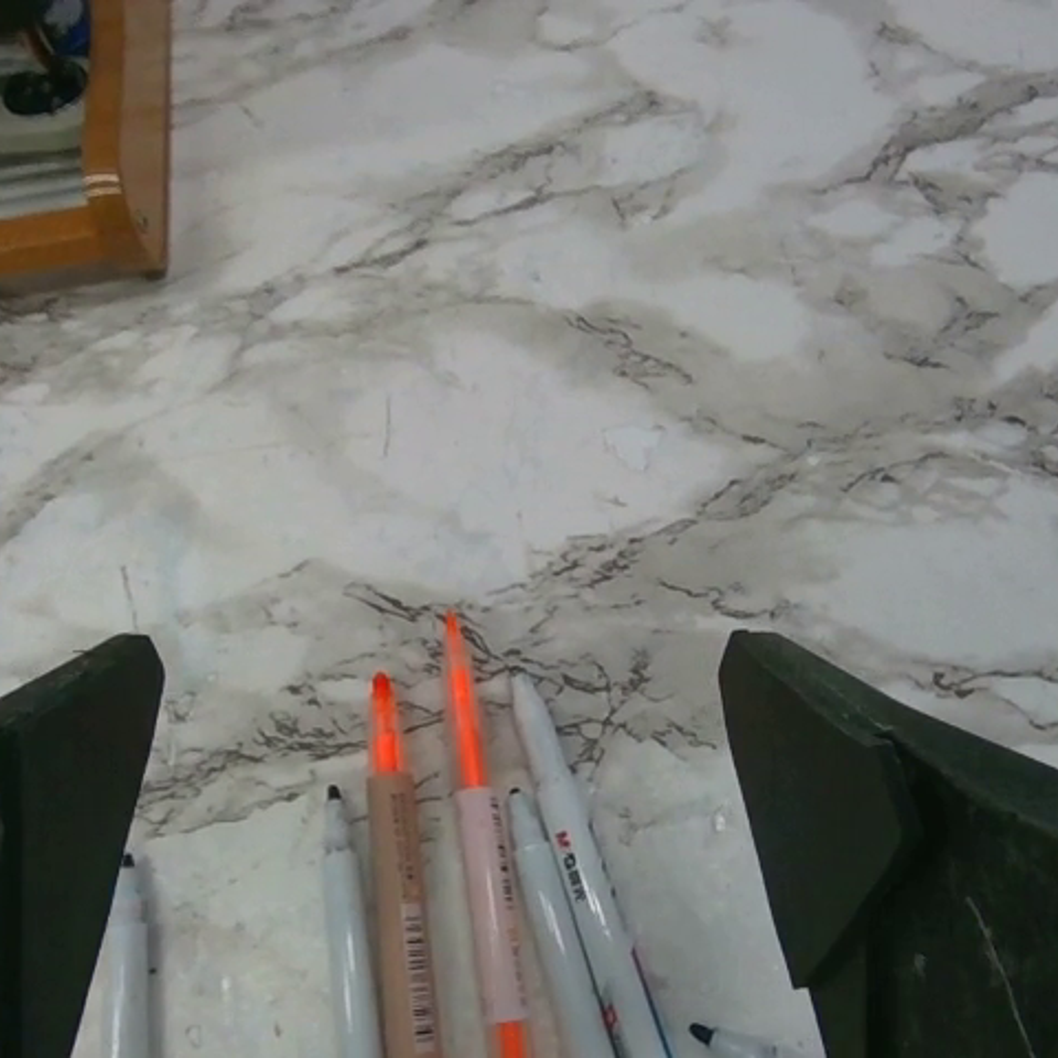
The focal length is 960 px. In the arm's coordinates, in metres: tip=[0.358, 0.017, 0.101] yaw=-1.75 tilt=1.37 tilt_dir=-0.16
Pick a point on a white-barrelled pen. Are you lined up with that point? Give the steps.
White-barrelled pen: pixel (351, 964)
Going straight down, the gripper lands at: (484, 778)
Gap right in the picture ≈ -0.030 m
Gap up in the picture ≈ -0.039 m
Picture right, in the arm's axes = (cos(yaw), sin(yaw)) = (cos(-1.75), sin(-1.75)) = (-0.178, -0.984)
Picture up, in the arm's axes = (-sin(yaw), cos(yaw)) = (0.984, -0.178)
Move = gap right × picture right + gap up × picture up = -0.030 × (-0.178, -0.984) + (-0.039) × (0.984, -0.178) = (-0.033, 0.036) m
Goal = tip + move = (0.358, 0.017) + (-0.033, 0.036) = (0.325, 0.053) m
Length of the move = √((-0.033)² + 0.036²) = 0.049 m
Lined up (within 0.02 m)? 0.049 ≥ 0.02, so no
